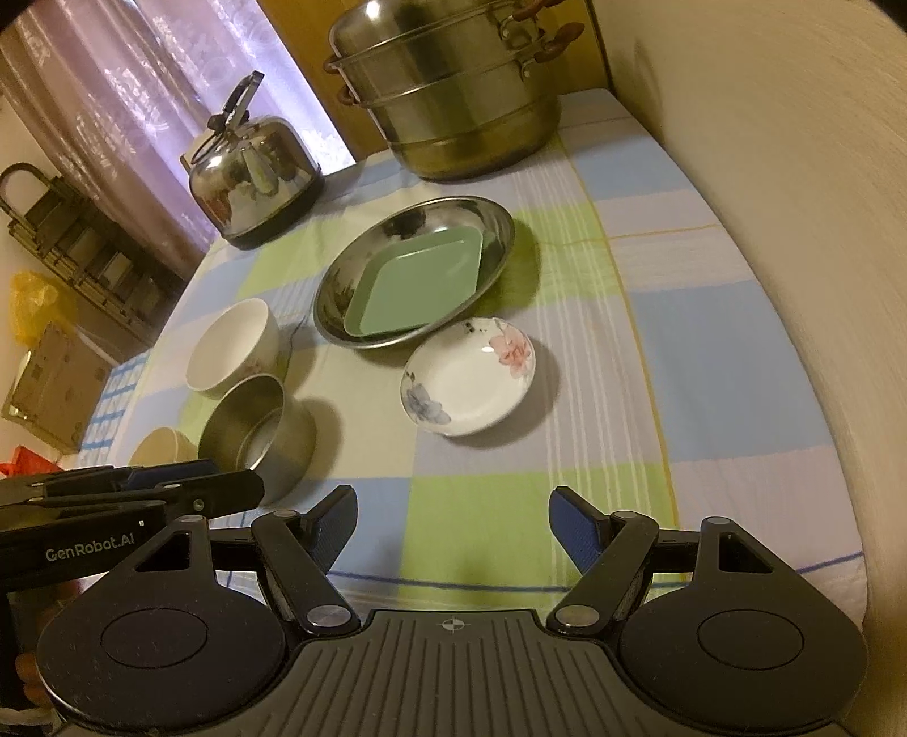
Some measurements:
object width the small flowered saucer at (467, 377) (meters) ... 0.104
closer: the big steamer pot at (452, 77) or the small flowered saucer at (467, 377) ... small flowered saucer
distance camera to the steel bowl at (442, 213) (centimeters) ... 42.9
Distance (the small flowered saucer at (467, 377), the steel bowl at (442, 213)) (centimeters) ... 21.0
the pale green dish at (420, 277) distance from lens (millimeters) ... 417
